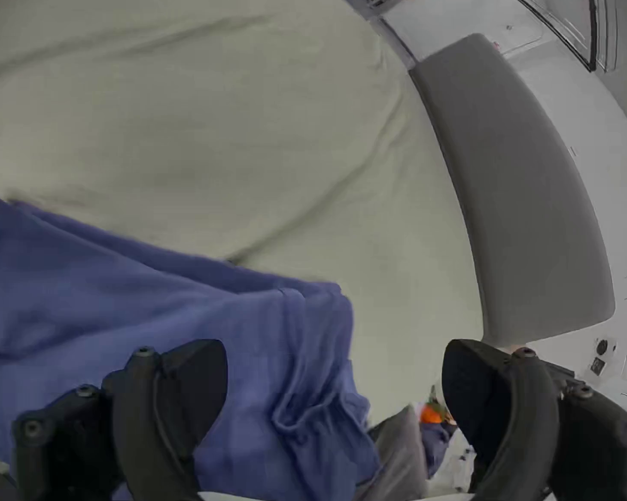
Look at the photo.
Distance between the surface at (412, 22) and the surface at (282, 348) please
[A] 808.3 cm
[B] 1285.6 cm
[A]
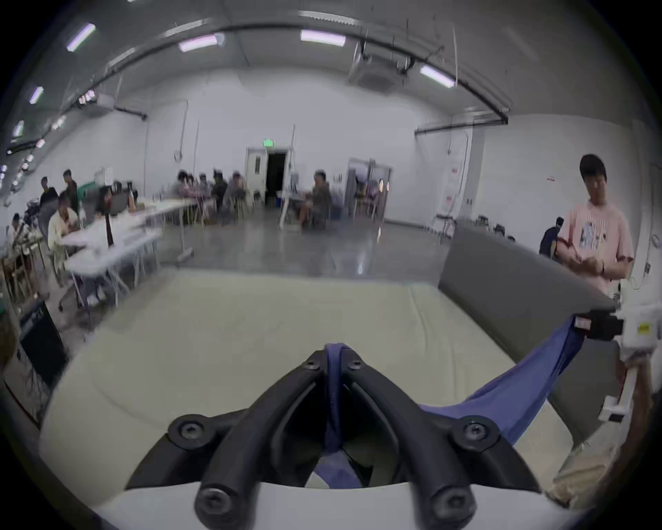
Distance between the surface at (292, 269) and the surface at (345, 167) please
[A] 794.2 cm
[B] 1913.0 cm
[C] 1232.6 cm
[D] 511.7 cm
[D]
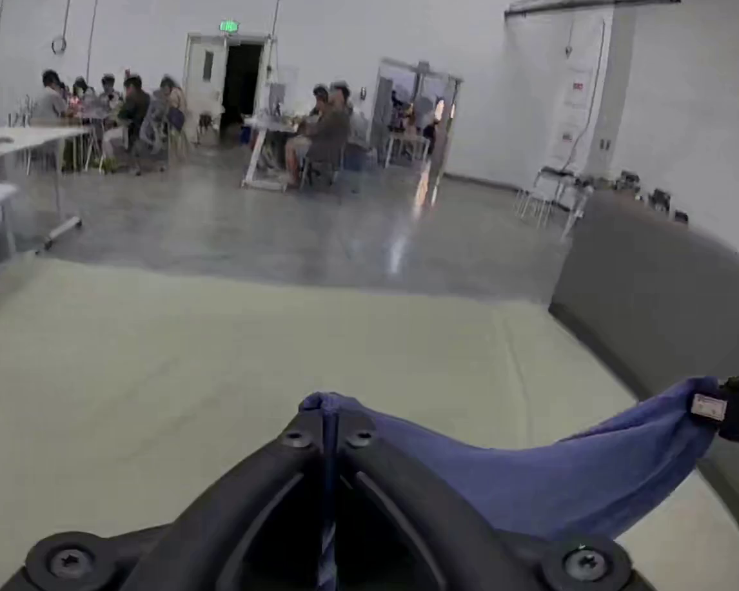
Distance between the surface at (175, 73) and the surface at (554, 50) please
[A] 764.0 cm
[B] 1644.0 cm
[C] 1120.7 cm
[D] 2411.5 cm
[A]
